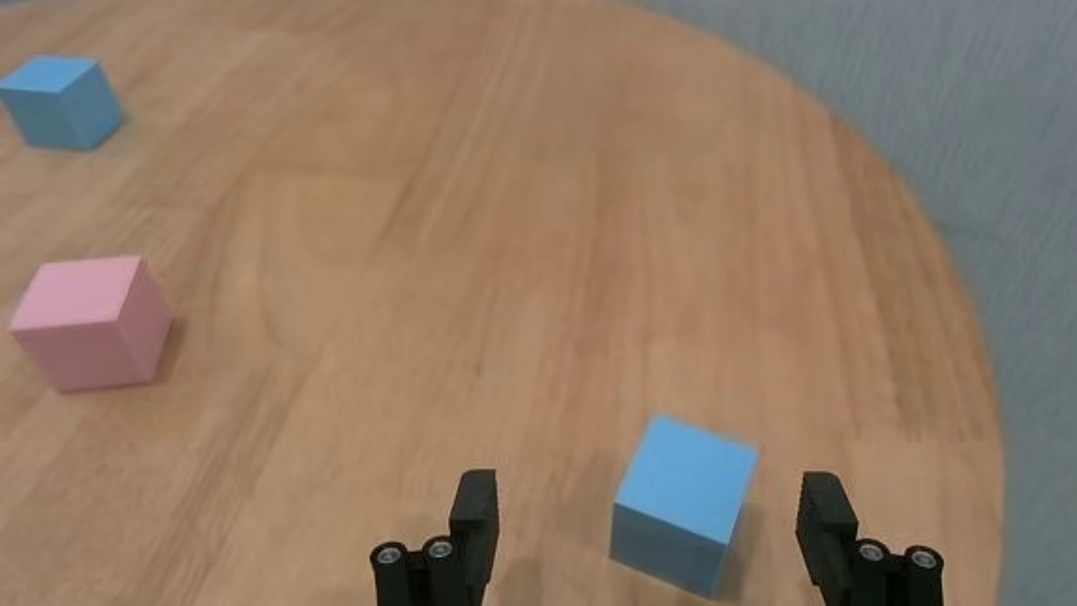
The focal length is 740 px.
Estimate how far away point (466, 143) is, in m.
0.349
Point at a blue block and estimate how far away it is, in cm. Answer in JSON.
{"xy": [60, 100], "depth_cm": 31.7}
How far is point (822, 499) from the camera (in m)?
0.152
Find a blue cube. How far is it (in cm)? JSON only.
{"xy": [678, 507], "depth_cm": 18.1}
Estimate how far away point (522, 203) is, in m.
0.317
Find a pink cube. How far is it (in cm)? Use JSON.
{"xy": [94, 319], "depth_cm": 22.0}
